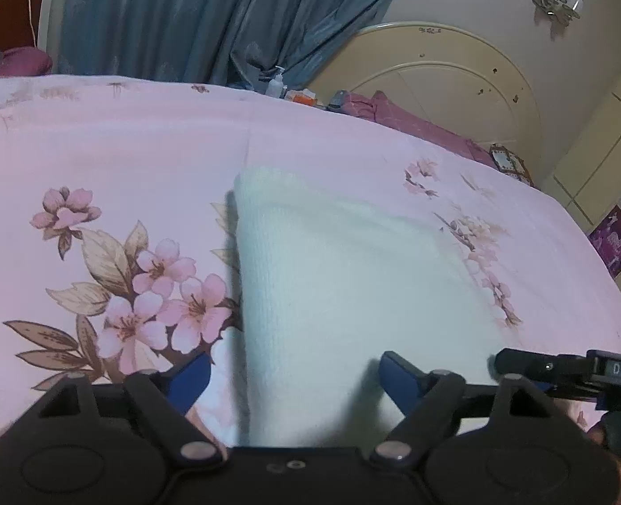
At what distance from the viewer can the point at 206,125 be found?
0.304m

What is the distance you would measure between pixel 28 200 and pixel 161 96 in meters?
0.204

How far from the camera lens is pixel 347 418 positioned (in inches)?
5.12

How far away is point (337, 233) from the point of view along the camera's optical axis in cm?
19.8

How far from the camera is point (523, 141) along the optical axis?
178.7cm

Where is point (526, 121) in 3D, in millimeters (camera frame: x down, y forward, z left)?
(-866, 1672, -1387)

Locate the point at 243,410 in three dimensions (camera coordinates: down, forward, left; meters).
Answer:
(0.078, 0.148, 0.033)

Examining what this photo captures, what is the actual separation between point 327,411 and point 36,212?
218mm

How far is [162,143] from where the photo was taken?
260mm

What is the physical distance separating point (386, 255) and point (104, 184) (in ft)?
0.669

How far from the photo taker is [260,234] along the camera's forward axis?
6.82 inches

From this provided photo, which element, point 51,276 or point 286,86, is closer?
point 51,276

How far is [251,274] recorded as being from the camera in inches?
6.29

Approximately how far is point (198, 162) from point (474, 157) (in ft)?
5.823

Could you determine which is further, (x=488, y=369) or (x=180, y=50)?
(x=180, y=50)

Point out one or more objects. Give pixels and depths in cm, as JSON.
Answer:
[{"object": "cream headboard", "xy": [438, 74], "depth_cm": 141.5}, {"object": "pink floral bedsheet", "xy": [105, 154], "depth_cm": 22.5}, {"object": "white folded cloth", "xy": [350, 278], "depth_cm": 17.5}]

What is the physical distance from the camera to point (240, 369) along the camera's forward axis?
163 millimetres

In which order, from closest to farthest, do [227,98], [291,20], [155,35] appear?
[227,98]
[155,35]
[291,20]
